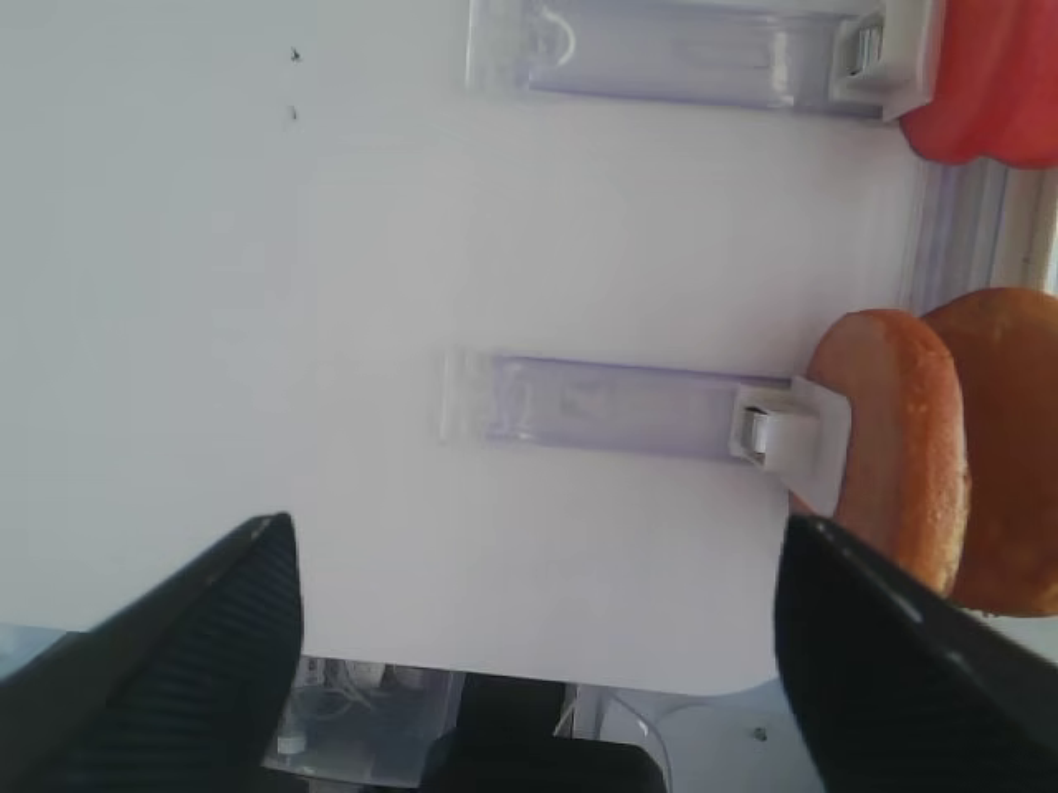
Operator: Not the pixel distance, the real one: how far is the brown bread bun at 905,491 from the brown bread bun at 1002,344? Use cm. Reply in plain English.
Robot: Estimated: 6.4cm.
